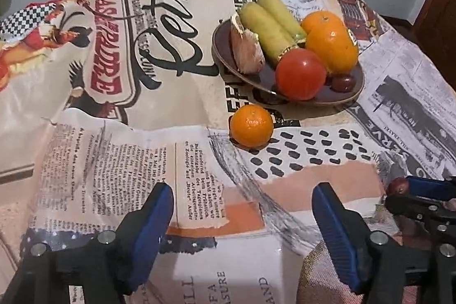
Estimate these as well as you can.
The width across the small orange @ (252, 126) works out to 39 millimeters.
